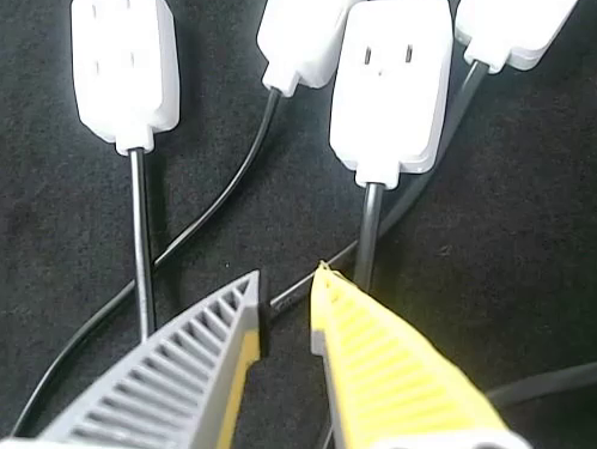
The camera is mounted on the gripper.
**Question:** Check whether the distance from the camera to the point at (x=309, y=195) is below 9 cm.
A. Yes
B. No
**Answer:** B.

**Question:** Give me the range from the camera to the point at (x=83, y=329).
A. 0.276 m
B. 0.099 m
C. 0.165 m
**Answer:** C.

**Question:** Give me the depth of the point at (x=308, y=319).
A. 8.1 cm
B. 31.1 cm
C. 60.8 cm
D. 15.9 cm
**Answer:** D.

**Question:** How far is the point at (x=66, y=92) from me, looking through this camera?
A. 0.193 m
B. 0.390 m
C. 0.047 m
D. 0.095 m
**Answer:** A.

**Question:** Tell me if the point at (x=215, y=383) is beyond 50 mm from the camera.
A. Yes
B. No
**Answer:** A.

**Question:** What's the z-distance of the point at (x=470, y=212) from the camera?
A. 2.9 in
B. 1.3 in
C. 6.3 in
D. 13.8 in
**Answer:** C.

